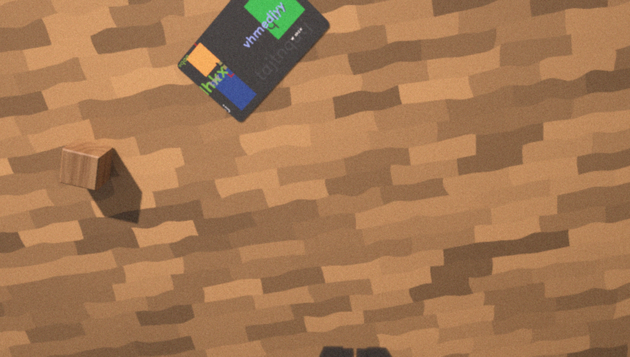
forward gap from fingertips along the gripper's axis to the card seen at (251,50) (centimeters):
24.8
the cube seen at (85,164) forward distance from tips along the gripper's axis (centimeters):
22.3
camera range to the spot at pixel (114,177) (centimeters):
35.5
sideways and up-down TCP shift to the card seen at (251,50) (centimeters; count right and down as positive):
(-4.7, -2.3)
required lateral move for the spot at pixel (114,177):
left
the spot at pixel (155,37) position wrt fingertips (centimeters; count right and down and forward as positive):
(-10.6, -3.0, 25.0)
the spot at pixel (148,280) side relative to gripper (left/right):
left
